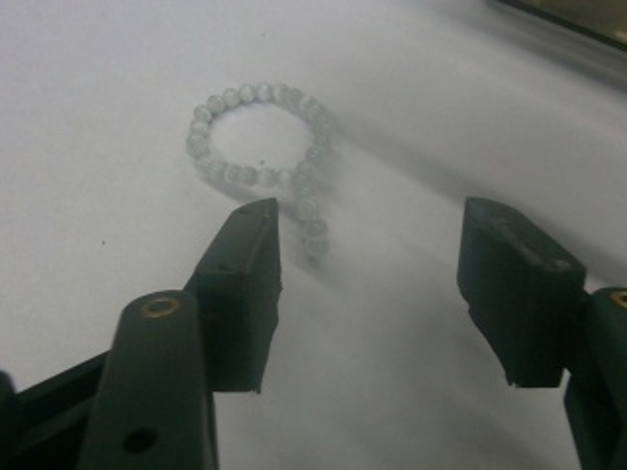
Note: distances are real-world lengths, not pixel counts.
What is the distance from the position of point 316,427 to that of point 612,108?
0.138 metres

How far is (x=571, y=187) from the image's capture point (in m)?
0.126

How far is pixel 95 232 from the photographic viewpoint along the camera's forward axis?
13.2cm

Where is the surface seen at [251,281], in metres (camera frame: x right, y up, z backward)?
(-0.011, -0.008, -0.076)

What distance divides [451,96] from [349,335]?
89mm

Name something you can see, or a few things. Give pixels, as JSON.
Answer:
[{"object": "bead bracelet", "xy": [263, 147]}]

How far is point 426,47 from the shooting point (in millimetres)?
153

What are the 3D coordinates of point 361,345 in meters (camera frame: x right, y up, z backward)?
(0.013, -0.029, -0.111)

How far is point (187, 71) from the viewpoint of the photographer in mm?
156

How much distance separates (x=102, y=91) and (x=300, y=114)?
7.2 cm

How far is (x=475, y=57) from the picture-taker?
0.150 m

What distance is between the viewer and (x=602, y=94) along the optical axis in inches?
5.48

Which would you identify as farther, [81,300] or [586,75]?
[586,75]

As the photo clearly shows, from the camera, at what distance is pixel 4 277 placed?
12.8 cm

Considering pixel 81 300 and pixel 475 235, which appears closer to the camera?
pixel 475 235

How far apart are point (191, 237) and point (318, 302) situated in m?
0.043

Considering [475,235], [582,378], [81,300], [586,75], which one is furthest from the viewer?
[586,75]

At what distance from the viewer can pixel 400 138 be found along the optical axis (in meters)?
0.137
